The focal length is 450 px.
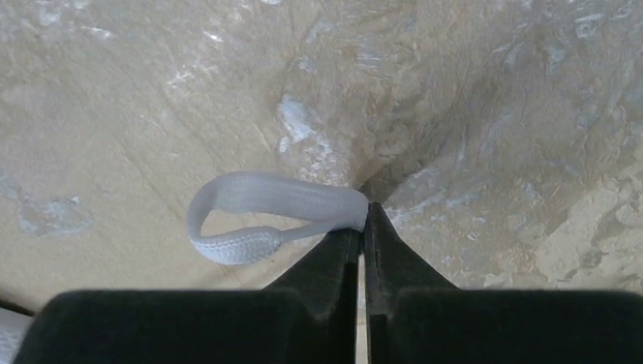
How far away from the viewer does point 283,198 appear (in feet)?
0.44

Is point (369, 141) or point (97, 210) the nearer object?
point (369, 141)

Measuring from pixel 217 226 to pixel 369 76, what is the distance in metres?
0.08

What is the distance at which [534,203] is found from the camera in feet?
0.47

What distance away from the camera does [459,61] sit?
115 mm

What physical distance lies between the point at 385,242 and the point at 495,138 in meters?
0.05

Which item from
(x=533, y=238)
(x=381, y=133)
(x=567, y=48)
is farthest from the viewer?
(x=533, y=238)

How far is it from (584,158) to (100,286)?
0.20m

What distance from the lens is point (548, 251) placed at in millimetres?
159

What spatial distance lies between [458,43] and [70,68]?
0.11m

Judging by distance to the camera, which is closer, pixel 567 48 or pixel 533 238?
pixel 567 48

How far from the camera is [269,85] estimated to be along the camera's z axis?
12.8cm

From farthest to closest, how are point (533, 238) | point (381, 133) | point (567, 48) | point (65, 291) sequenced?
point (65, 291)
point (533, 238)
point (381, 133)
point (567, 48)

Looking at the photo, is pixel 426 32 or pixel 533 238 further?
pixel 533 238

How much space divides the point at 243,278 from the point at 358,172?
78 millimetres

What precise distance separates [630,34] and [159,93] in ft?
0.42

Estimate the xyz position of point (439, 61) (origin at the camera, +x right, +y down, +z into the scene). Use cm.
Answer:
(3.1, -3.2, 11.6)

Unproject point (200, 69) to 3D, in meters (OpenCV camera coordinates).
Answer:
(-0.034, -0.031, 0.128)

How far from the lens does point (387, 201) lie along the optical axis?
152mm

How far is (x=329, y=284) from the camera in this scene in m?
0.08

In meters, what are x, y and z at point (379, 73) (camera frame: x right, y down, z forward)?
(0.016, -0.030, 0.121)

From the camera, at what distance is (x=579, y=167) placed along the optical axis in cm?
13.2

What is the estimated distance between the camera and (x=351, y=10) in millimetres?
110
